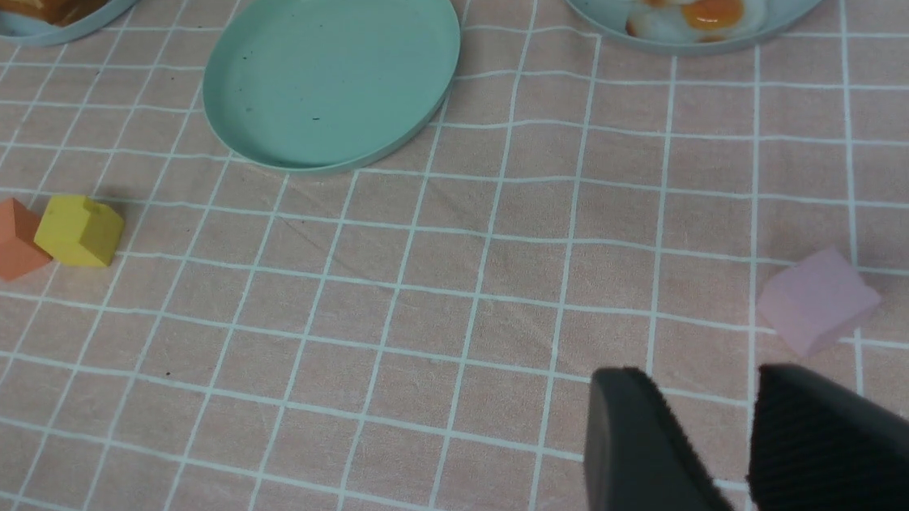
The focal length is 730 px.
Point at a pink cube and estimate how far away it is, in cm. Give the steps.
Position in the image: (817, 302)
Edges: (779, 334), (853, 268)
Size in pixels = √((853 − 779)² + (334 − 268)²) = 99 px
Real size ≈ 4.5 cm
Distance = focal length × real size / size in pixels = 730 × 4.5 / 99 = 33.2 cm
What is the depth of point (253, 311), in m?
0.451
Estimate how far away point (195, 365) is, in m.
0.442
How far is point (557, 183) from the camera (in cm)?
44.1
